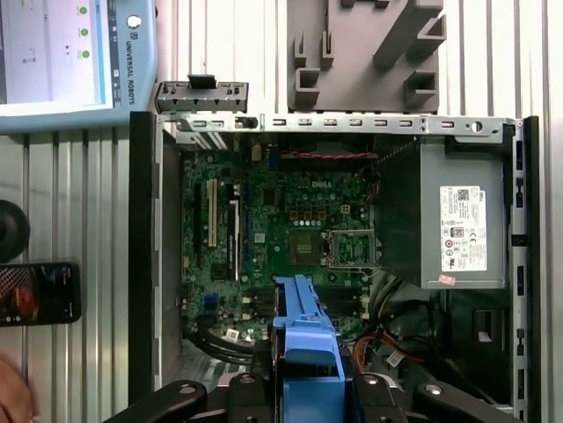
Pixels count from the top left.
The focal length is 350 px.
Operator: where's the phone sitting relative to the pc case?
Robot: It's lying on the ribbed metal table to the left of the case.
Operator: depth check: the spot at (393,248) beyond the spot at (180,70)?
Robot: No.
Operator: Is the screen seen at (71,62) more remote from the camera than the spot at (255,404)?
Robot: Yes.
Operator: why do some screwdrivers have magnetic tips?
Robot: They hold steel screws on the tip so they don't drop while you're placing or removing them.
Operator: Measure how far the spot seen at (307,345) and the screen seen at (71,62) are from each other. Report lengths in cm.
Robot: Around 48.5 cm.
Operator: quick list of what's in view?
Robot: An open computer case with a green motherboard and power supply, a blue gripper part, a teach pendant, a phone, a grey fixture and part of a hand.
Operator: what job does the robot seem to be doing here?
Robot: Assembling or disassembling a desktop PC
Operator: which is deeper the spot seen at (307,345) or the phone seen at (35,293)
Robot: The phone.
